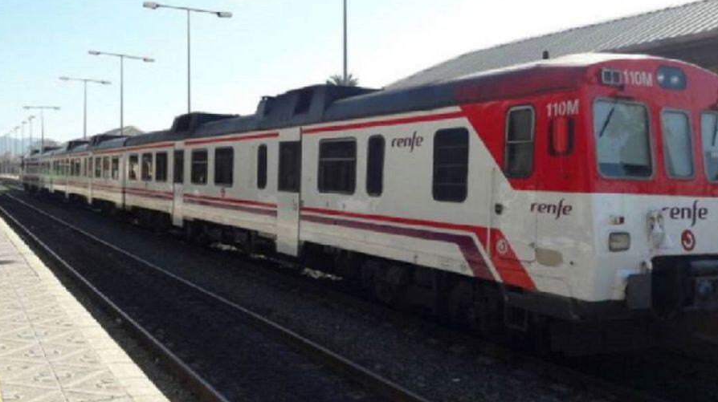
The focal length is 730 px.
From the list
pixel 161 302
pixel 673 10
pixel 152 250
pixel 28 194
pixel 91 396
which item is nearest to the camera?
pixel 91 396

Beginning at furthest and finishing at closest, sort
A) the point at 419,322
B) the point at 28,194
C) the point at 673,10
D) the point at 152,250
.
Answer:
1. the point at 28,194
2. the point at 673,10
3. the point at 152,250
4. the point at 419,322

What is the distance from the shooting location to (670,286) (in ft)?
22.7

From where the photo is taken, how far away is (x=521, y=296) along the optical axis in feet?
23.8

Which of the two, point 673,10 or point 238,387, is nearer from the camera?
point 238,387

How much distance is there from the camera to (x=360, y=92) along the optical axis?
11553 millimetres

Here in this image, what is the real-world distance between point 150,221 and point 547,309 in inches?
652

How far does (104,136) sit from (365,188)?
21.7 m

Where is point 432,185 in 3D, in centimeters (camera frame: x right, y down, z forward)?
(87, -18, 862)

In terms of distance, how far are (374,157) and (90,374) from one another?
493 cm

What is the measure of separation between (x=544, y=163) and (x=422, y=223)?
2250 mm

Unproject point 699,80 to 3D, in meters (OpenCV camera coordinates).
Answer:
(3.47, -1.23, 7.49)

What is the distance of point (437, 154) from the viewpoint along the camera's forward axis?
8544mm

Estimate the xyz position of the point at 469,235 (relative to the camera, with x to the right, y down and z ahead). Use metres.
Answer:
(1.21, 0.38, 8.00)

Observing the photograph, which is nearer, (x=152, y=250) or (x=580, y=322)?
(x=580, y=322)

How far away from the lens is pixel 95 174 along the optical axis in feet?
92.6

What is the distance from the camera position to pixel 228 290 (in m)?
11.9

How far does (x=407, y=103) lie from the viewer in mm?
9118

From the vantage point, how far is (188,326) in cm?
941

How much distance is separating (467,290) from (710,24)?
13.0 meters

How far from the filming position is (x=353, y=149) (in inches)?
404

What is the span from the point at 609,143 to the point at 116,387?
15.7ft

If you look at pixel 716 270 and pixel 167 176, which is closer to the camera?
pixel 716 270
